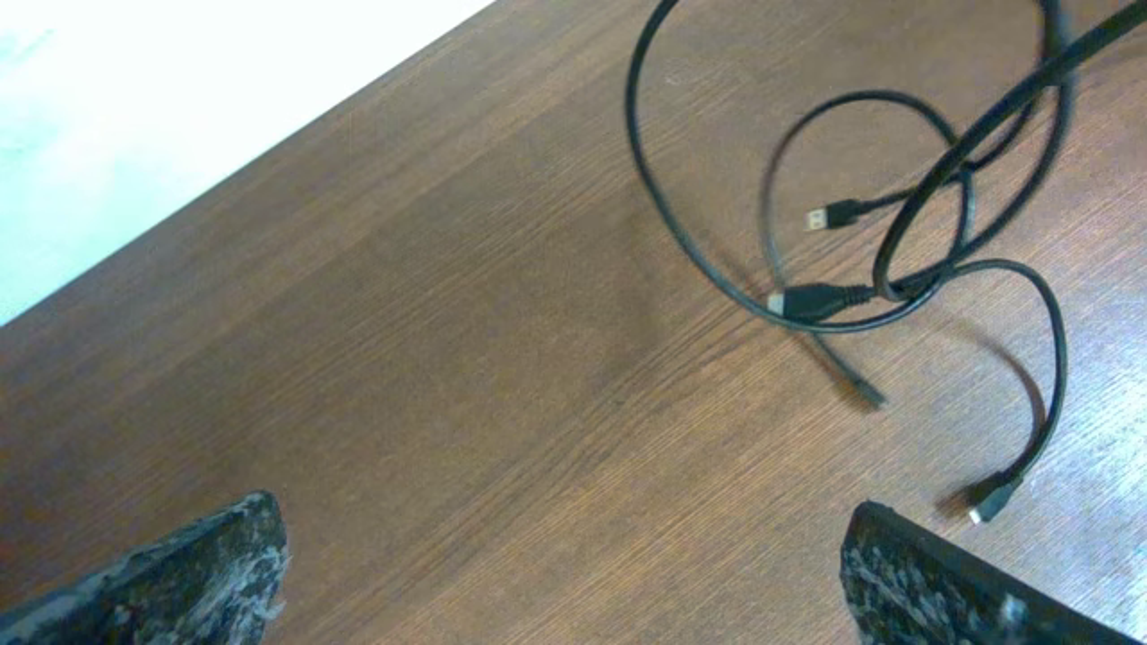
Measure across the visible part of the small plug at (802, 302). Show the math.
Physical size: about 6.8 cm
Edges: (767, 302), (866, 302)
Size in the image = 866 - 767 = 99 px
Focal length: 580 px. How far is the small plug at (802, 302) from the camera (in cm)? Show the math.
Distance = focal length * physical size / size in the image = 580 * 6.8 / 99 = 39.8 cm
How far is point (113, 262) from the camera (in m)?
0.54
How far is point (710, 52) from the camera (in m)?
0.51
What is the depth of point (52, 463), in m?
0.48
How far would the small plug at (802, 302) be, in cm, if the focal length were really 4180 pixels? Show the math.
Distance = focal length * physical size / size in the image = 4180 * 6.8 / 99 = 287.1 cm
